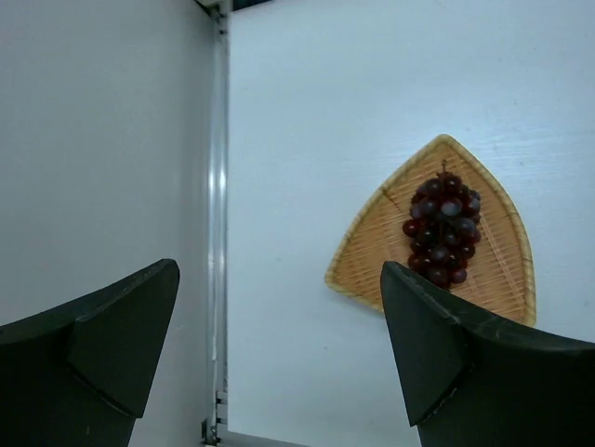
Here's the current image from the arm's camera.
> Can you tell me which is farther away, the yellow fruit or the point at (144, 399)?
no yellow fruit visible
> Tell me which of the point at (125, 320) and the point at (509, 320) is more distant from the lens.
the point at (125, 320)
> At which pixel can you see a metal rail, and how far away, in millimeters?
(218, 233), 578 mm
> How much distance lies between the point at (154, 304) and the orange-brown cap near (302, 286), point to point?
not in this picture
